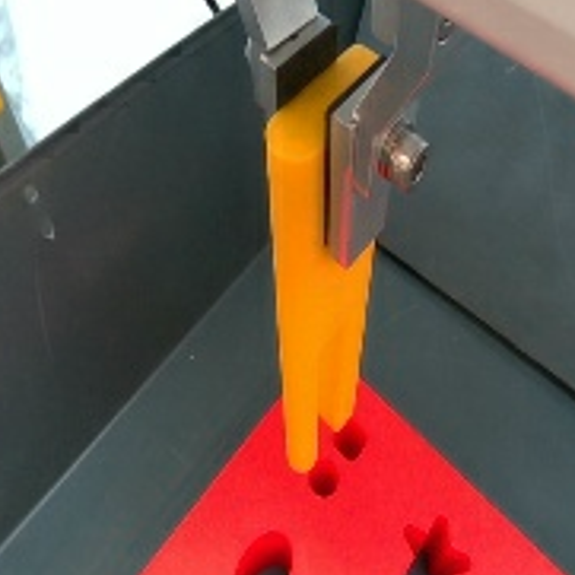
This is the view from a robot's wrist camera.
Q: Assess if the point at column 61, row 103 is at a larger distance from the camera than the point at column 541, row 55.
A: yes
Q: How much distance separates the camera from the point at column 570, row 217 in inches?
A: roughly 14.1 inches
Q: Give me the depth of the point at column 169, row 20. I need it in inches.
A: roughly 15.7 inches
Q: How far away does the point at column 300, row 185 sit from the point where this was shot in inches?
A: roughly 5.1 inches
Q: I want to know how far the point at column 189, row 414 is from the camera. I need it in inches.
A: roughly 14.3 inches
Q: Not the pixel distance, the real one: how far is the point at column 300, row 185 from the point at column 169, row 20 in inches?
A: roughly 12.4 inches
Q: I need to know if the point at column 471, row 71 is closer than 20 inches to the camera.
A: yes
